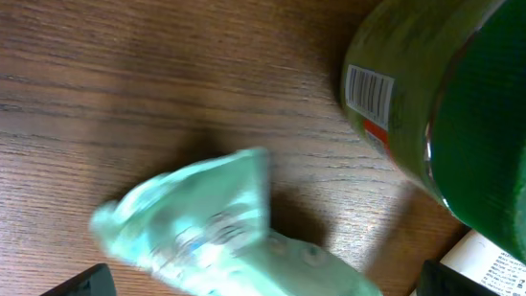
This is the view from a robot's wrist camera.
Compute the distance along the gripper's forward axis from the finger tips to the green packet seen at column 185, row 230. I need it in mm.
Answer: Looks like 11 mm.
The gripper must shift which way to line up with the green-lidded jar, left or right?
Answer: I'd say right.
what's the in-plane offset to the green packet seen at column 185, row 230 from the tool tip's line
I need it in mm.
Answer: The offset is 26 mm left and 10 mm up.
